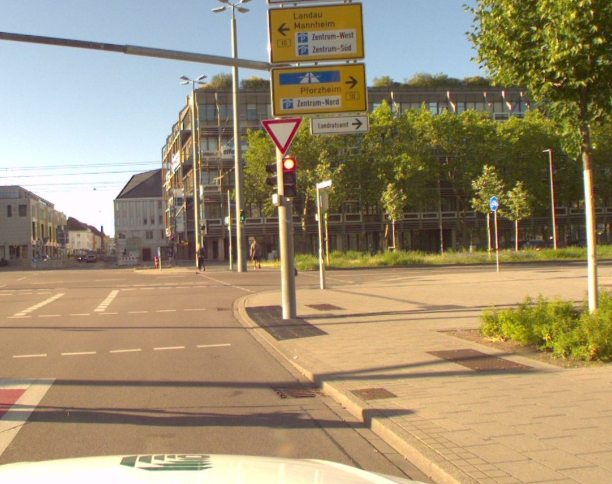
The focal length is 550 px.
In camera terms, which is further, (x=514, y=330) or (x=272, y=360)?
(x=514, y=330)

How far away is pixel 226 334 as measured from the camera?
944cm

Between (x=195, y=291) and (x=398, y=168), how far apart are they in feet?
139

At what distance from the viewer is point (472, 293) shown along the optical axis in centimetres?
1597

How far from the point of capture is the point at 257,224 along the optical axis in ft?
224

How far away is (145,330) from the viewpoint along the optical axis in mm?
9865

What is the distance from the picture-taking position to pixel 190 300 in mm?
15154

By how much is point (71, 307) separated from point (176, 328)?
514 centimetres

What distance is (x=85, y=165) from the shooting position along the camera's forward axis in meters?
31.8

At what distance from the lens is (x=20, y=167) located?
99.6 ft

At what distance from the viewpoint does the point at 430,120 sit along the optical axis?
60.2m

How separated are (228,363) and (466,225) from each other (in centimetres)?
6603

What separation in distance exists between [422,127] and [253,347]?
179ft

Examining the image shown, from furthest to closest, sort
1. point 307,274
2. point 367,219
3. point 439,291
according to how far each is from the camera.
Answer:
point 367,219 → point 307,274 → point 439,291

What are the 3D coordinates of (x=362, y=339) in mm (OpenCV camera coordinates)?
(767, 1471, 8880)

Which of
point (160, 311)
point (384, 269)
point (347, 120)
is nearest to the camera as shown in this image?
point (347, 120)

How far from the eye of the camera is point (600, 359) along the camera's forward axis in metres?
7.26

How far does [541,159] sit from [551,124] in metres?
61.3

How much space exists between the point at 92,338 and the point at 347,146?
56.3 m

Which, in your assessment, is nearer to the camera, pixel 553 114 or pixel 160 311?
pixel 553 114

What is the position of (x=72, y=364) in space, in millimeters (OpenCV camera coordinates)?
(-3082, 1624, 6789)

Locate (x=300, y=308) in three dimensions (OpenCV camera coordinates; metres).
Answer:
(-0.23, 1.55, 13.40)
